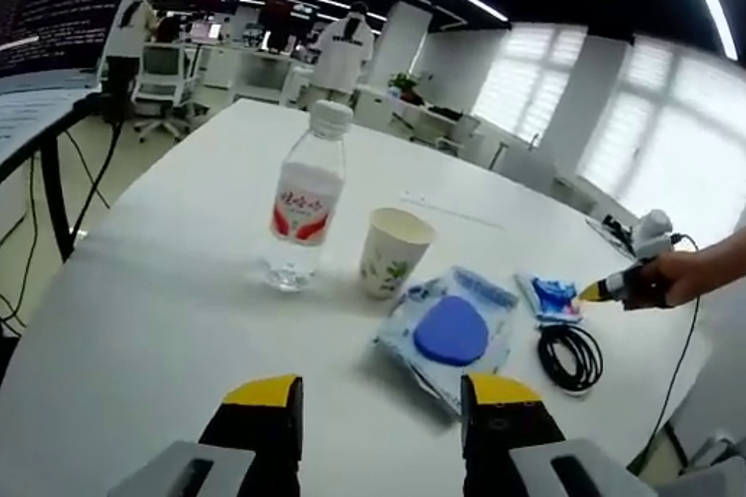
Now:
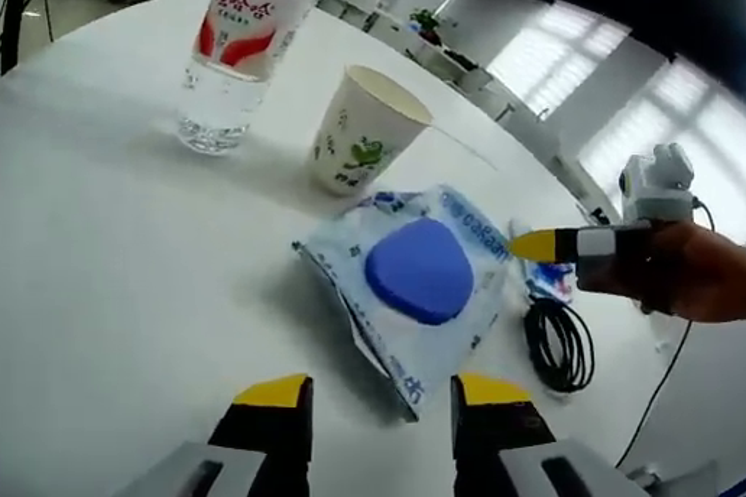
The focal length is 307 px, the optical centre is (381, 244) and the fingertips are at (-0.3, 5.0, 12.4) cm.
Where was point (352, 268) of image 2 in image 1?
[406, 343]
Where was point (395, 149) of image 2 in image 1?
[414, 261]
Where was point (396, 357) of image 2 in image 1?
[444, 389]
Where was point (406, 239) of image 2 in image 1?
[436, 315]
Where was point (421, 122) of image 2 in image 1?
[428, 242]
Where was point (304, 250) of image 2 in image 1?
[380, 342]
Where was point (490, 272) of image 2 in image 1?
[501, 321]
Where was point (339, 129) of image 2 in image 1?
[376, 259]
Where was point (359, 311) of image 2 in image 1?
[418, 367]
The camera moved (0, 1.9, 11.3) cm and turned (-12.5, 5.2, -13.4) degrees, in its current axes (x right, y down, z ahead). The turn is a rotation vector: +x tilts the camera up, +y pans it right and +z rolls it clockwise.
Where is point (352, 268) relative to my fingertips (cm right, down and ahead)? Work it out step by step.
Same point in image 1: (406, 343)
Lens distortion: small
Corrected for the turn = (406, 343) rotated by (12.5, -5.2, 13.4) degrees = (363, 273)
Parallax in x = 363 - 352 = 11 px
Pixels from centre = 363 - 381 = -18 px
Depth = (focal length · move right - pixels from centre · move ahead) / parallax = (307 · 0 - (-18) · 11.3) / 11 = (0 - (-203.4)) / 11 = 203.4 / 11 = 18.5 cm
Right of the camera = (x - centre x) · depth / focal length = (352 - 381) · 18.5 / 307 = -1.7 cm
Down from the camera = (y - centre y) · depth / focal length = (268 - 244) · 18.5 / 307 = 1.4 cm
From the fingertips = (right, down, depth) - fingertips = (-1.7, 1.4, 18.5) - (-0.3, 5.0, 12.4) = (-1.4, -3.6, 6.1) cm
Would the fingertips close on that exact spot? no
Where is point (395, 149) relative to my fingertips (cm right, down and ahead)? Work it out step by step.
Same point in image 1: (414, 261)
Lens distortion: too large to triangulate
Depth by eye ≈ 19.8 cm
Right of the camera ≈ 0.9 cm
Down from the camera ≈ -6.3 cm
From the fingertips = (right, down, depth) - fingertips = (0.9, -6.3, 19.8) - (-0.3, 5.0, 12.4) = (1.2, -11.3, 7.4) cm
Would the fingertips close on that exact spot? no
